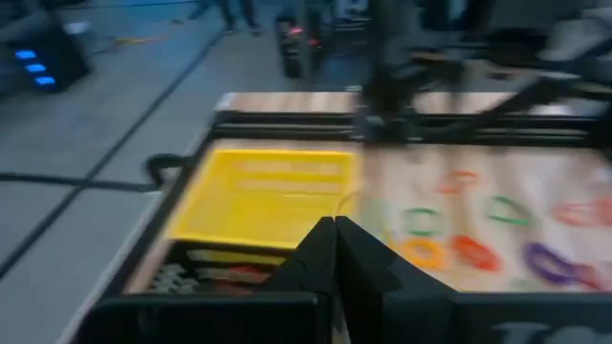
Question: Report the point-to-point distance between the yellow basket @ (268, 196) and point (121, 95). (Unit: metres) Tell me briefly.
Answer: roughly 3.0 meters

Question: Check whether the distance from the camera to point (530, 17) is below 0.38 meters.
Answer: Yes.

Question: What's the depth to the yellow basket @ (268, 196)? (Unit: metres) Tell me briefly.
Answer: Roughly 0.3 meters.

